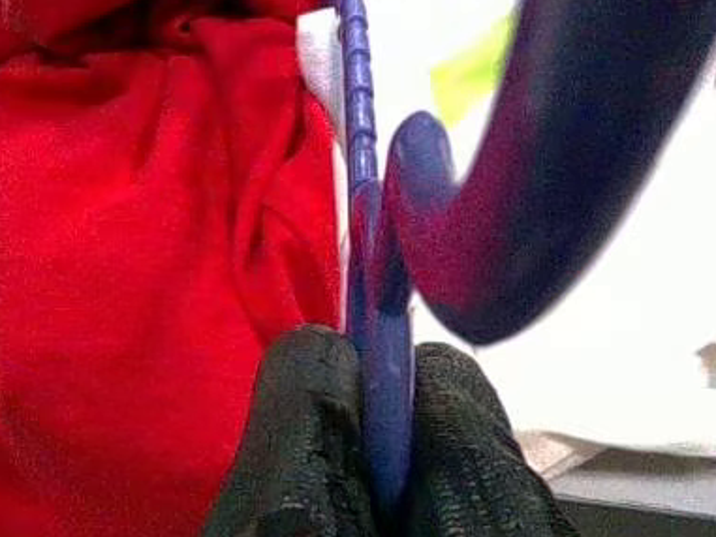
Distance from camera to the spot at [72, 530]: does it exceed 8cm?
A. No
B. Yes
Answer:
B
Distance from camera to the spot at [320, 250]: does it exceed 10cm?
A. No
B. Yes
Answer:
B
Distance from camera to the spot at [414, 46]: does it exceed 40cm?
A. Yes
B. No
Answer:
B
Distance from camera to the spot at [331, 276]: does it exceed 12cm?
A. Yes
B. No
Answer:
A
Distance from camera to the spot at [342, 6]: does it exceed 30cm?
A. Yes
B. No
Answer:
B
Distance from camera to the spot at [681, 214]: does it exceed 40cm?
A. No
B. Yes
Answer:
A
